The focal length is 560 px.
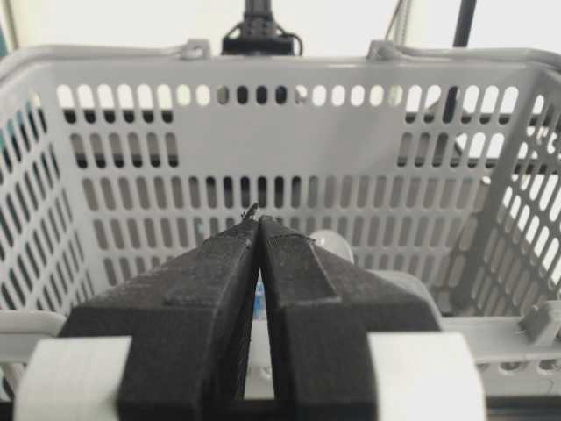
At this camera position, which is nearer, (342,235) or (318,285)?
(318,285)

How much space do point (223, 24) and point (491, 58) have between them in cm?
72.5

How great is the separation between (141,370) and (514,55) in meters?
0.437

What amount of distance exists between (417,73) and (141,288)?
37.5cm

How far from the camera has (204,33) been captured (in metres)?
1.075

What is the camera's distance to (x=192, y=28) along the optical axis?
107.0 cm

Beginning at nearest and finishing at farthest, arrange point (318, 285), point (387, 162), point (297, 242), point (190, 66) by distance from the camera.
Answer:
point (318, 285) → point (297, 242) → point (190, 66) → point (387, 162)

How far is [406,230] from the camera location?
1.829ft

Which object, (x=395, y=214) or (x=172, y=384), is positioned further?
(x=395, y=214)

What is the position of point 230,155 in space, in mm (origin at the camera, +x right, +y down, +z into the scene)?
(-34, -44, 479)

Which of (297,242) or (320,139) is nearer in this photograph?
(297,242)

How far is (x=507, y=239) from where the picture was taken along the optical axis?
510 mm

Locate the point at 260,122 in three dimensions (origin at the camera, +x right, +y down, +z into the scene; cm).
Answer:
(-0.8, -7.0, 46.2)

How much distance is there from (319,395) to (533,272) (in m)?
0.454

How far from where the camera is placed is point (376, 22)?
3.556 feet

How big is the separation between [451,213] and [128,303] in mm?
489

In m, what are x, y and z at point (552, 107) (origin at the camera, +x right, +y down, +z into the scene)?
(0.235, -0.083, 0.461)

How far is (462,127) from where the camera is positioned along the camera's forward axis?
46.9 cm

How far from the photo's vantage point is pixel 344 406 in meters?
0.067

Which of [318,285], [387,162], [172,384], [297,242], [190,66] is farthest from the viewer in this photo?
[387,162]

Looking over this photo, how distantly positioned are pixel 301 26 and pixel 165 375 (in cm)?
108.3

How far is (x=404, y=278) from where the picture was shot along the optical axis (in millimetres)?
474

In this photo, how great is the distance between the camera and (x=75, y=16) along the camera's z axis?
1.054m
